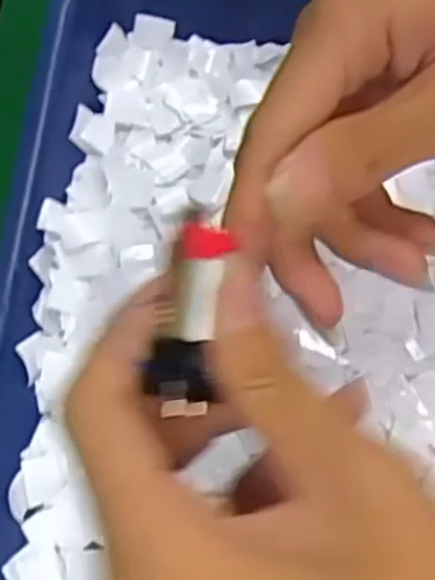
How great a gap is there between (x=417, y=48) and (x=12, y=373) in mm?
199

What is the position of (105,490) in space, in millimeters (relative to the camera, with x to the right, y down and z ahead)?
(-22, 39, 141)

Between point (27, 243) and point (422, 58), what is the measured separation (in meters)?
0.18

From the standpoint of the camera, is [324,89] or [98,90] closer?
[324,89]

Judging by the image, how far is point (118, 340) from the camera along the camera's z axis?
6.81 inches

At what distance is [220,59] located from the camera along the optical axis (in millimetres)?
351

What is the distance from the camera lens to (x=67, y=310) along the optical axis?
1.002ft

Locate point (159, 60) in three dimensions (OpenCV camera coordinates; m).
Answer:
(-0.030, -0.118, 0.357)

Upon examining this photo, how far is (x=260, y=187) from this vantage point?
0.610 feet

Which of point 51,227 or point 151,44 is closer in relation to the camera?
point 51,227

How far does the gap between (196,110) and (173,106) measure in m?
0.01

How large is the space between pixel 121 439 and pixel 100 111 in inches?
8.99

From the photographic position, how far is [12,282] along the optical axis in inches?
11.48

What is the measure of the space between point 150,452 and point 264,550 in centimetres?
3.0

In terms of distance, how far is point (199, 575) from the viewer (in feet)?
0.43

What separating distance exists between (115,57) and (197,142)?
69mm

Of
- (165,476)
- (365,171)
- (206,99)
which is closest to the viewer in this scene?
(165,476)

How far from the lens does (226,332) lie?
17.1 cm

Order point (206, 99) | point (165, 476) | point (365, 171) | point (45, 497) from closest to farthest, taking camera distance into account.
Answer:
point (165, 476) < point (365, 171) < point (45, 497) < point (206, 99)

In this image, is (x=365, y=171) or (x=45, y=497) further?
(x=45, y=497)

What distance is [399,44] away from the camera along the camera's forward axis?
0.18 m

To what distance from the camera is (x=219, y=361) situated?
6.72 inches

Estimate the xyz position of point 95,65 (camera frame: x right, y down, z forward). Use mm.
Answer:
(-61, -113, 349)
